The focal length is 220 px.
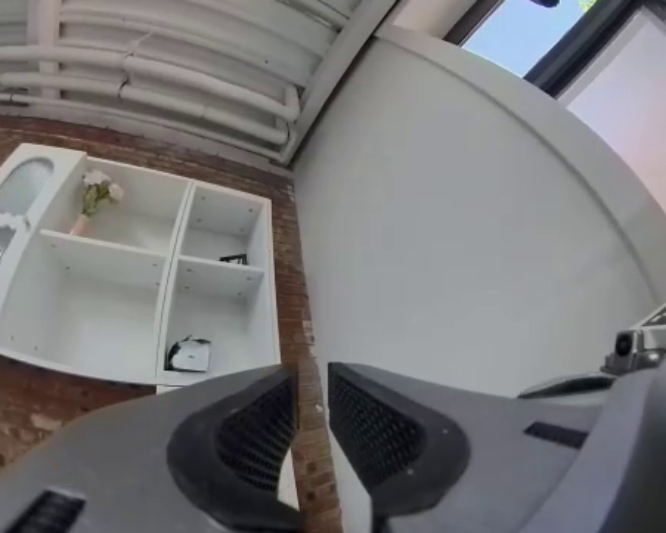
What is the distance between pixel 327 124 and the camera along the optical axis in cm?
129.1

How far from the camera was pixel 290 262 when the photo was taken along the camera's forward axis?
1.186 metres

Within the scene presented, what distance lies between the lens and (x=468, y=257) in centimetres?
55.9

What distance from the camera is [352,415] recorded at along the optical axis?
0.092 meters

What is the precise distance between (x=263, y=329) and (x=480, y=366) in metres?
0.604

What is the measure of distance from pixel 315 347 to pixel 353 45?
170.4 centimetres

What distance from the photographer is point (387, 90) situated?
0.878 m

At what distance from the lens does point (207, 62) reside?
969 mm

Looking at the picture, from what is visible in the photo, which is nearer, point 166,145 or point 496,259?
point 496,259

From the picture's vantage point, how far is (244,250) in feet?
3.165

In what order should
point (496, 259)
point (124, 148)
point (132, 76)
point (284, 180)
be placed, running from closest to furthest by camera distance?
point (496, 259) → point (132, 76) → point (124, 148) → point (284, 180)

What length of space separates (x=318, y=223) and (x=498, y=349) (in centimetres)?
97.3

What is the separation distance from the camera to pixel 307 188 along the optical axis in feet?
4.470

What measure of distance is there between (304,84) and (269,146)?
0.564 meters

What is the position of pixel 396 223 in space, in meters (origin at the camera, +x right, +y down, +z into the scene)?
(0.228, -0.151, 0.775)

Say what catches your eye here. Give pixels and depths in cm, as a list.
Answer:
- wall shelf (112, 251): 45.1 cm

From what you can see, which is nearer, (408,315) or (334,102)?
(408,315)

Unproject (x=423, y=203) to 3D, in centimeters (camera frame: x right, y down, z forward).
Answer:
(29.9, -20.5, 69.6)
